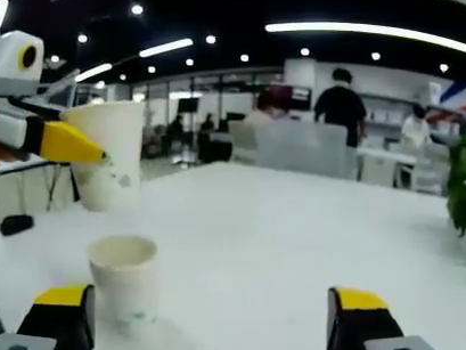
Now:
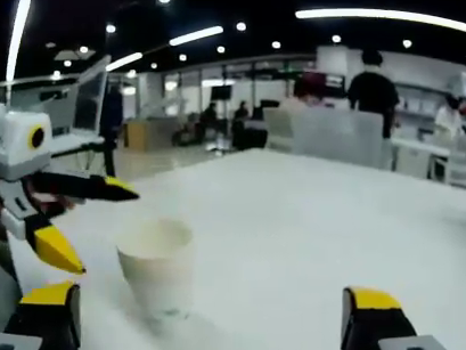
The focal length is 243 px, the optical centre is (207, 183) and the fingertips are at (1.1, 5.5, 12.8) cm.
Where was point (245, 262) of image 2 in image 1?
[211, 272]
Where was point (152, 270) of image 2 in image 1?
[121, 278]
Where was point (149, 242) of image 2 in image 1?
[118, 252]
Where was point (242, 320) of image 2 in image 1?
[209, 327]
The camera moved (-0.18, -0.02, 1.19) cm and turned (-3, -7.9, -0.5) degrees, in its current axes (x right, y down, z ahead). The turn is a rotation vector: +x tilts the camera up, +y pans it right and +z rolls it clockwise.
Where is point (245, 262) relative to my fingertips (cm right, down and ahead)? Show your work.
In image 1: (211, 272)
Lens distortion: small
Without the rotation = (211, 272) rotated by (3, 7.9, 0.5) degrees = (244, 259)
Shift in y = 259 - 262 = -3 px, too small to triangulate
Depth ≈ 35.3 cm
Right of the camera ≈ 5.8 cm
Down from the camera ≈ 12.2 cm
From the fingertips = (right, down, depth) - fingertips = (5.8, 12.2, 35.3) - (1.1, 5.5, 12.8) = (4.7, 6.7, 22.5) cm
Would the fingertips close on that exact spot? no
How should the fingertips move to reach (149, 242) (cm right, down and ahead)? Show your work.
In image 1: (118, 252)
Lens distortion: small
Without the rotation = (118, 252) rotated by (3, 7.9, 0.5) degrees = (155, 235)
Shift in y = 235 - 242 = -7 px, too small to triangulate
Depth ≈ 23.2 cm
Right of the camera ≈ -5.8 cm
Down from the camera ≈ 5.9 cm
From the fingertips = (right, down, depth) - fingertips = (-5.8, 5.9, 23.2) - (1.1, 5.5, 12.8) = (-6.9, 0.4, 10.4) cm
Would the fingertips close on that exact spot? no
